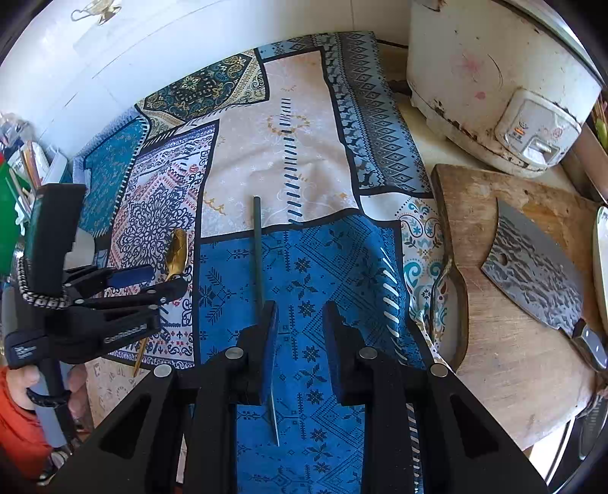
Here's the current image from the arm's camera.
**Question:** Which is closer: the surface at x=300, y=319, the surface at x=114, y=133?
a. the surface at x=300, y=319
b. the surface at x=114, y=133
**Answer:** a. the surface at x=300, y=319

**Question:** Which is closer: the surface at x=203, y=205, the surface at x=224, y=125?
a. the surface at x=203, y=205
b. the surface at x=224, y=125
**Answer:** a. the surface at x=203, y=205

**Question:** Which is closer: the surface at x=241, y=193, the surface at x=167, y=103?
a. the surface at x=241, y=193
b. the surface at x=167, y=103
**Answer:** a. the surface at x=241, y=193

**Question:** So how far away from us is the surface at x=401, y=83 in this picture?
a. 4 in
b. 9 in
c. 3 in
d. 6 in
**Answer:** b. 9 in

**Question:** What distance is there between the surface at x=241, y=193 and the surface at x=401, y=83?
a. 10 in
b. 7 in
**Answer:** a. 10 in

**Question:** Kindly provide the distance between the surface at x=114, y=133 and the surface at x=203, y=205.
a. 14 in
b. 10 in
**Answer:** a. 14 in

